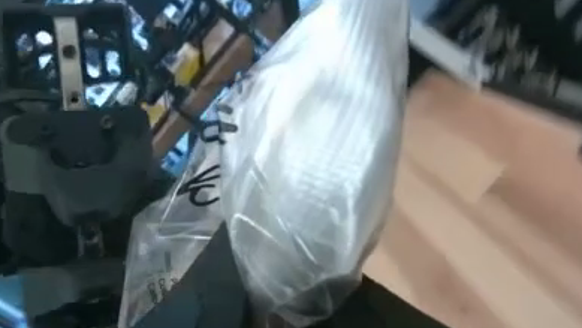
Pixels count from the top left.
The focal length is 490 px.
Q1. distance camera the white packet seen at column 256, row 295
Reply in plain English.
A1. It's roughly 7.5 cm from the lens.

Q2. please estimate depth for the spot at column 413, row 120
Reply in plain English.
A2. Somewhere near 61.2 cm.

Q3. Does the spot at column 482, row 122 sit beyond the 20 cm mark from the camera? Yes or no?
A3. yes

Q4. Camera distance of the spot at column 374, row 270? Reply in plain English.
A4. Its depth is about 49.3 cm.

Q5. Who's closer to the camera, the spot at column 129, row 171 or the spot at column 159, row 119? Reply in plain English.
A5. That would be the spot at column 129, row 171.

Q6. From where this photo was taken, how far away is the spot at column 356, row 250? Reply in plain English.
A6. Roughly 7.1 cm.

